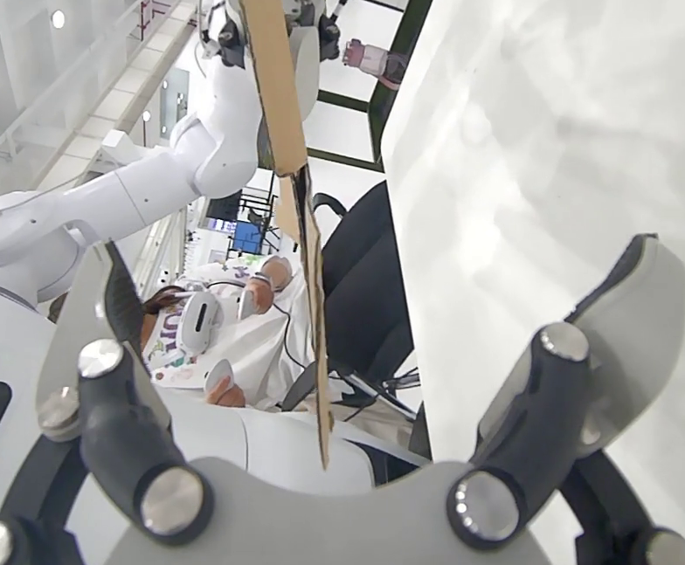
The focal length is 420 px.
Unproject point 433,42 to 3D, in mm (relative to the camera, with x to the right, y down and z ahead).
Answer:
(119, -314, 492)

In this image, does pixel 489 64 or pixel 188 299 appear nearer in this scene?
pixel 489 64

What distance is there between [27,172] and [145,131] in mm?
1593

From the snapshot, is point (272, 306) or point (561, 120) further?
point (272, 306)

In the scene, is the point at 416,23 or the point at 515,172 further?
the point at 416,23

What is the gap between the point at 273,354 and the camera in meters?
1.054

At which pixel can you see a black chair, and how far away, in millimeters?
(366, 263), 870 millimeters

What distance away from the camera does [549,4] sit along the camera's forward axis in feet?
0.933

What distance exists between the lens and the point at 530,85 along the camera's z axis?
0.306 metres

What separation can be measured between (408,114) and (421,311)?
0.937 ft

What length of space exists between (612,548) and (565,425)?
0.027 metres

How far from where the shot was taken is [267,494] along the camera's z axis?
0.065 m

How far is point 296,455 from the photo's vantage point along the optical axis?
54.9 centimetres

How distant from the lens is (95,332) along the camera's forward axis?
9.2 centimetres

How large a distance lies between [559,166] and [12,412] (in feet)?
1.626

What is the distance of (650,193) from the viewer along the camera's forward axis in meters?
0.205

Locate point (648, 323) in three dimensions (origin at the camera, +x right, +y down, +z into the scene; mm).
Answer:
(56, 8, 75)

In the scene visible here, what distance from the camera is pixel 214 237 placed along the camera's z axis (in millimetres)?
5728
